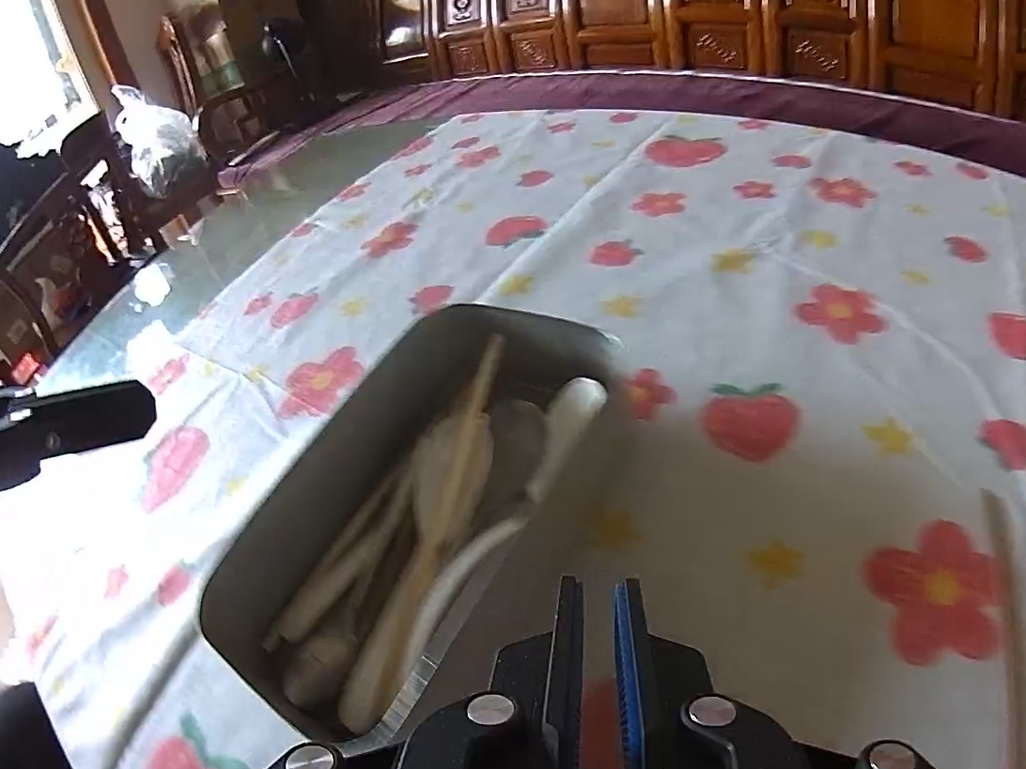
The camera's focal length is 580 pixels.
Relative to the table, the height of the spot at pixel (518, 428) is 2.2 cm.
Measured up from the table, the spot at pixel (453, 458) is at 2.5 cm.
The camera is 22.3 cm above the table.
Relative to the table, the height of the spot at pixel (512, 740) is 14.3 cm.
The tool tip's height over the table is 10.1 cm.
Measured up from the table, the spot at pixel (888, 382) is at 0.0 cm.
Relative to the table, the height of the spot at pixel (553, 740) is 14.2 cm.
